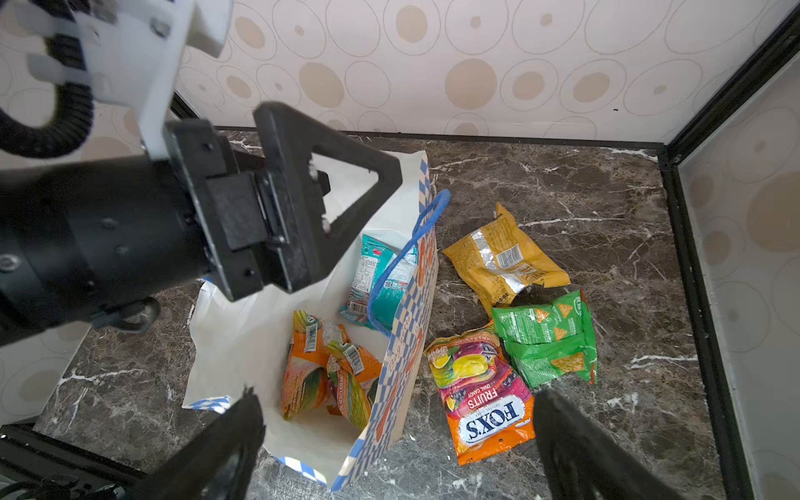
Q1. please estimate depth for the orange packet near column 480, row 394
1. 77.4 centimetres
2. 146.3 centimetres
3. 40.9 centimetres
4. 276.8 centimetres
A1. 3

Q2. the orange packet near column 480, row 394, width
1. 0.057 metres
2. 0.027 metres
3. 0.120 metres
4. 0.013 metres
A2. 3

